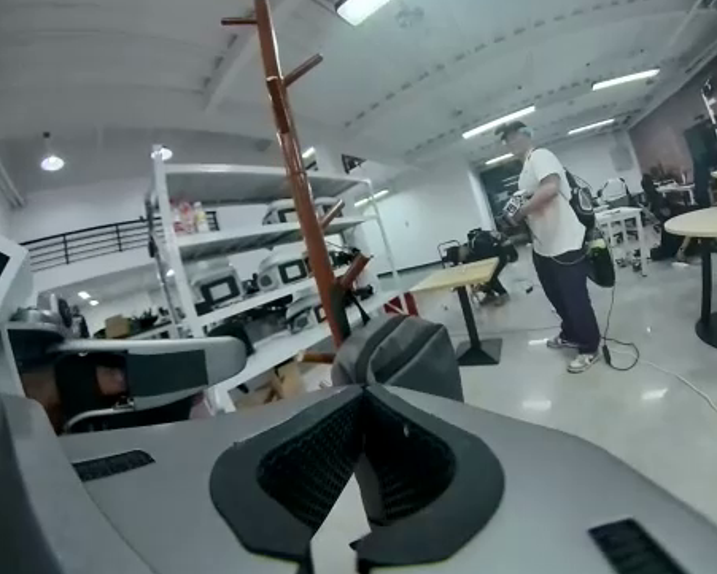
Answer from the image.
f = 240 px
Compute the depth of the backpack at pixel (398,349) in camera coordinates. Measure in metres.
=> The camera is 0.32 metres from the backpack at pixel (398,349).
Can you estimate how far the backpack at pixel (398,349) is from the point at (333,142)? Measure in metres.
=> roughly 3.15 metres
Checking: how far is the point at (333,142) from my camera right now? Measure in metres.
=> About 2.77 metres from the camera.
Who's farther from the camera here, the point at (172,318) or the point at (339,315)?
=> Probably the point at (172,318).
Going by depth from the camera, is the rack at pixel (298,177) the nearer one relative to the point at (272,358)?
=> yes
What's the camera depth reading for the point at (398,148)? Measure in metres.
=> Maybe 4.10 metres.
